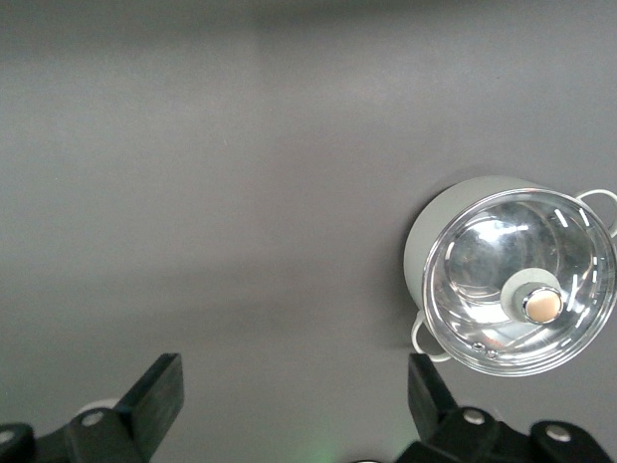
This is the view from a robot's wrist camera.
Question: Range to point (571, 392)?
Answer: Depth: 64.3 cm.

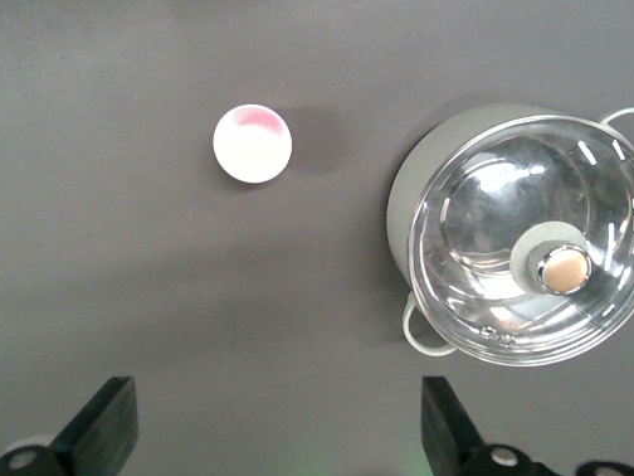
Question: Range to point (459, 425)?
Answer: Depth: 12.2 cm.

